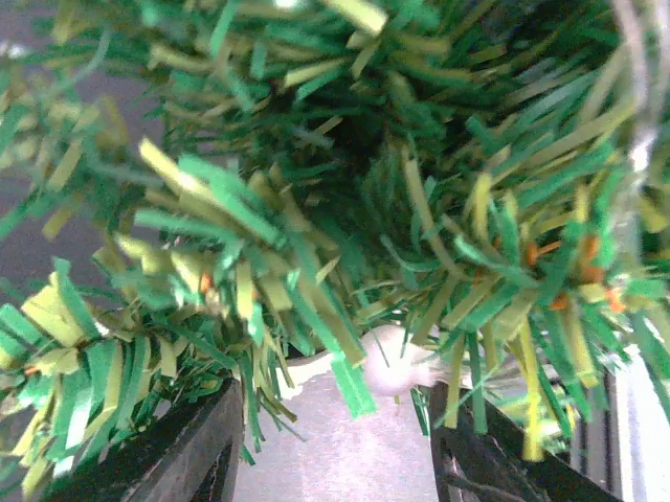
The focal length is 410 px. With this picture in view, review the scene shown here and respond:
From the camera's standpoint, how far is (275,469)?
0.744ft

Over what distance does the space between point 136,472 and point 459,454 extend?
0.052 metres

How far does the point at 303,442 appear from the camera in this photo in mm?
238

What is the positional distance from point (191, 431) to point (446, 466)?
50 millimetres

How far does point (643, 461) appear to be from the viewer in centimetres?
35.5

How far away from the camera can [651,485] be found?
1.144 ft

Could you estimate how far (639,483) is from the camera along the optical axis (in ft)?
1.120

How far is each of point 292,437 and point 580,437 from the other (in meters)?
0.250

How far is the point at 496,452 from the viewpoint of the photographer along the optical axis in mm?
62

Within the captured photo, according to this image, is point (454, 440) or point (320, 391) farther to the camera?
point (320, 391)

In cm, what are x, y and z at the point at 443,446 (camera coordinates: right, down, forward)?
(2.1, 3.8, 8.1)

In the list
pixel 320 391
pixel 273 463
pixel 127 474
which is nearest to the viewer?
pixel 127 474

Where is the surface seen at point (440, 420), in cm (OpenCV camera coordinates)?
(2.1, 3.3, 8.2)

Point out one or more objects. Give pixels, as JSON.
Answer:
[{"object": "white light bead", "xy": [393, 361]}]

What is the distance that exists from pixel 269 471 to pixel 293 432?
23 millimetres

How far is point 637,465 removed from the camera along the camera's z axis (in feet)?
1.147

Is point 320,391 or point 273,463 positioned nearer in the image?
point 273,463

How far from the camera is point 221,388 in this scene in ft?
0.276
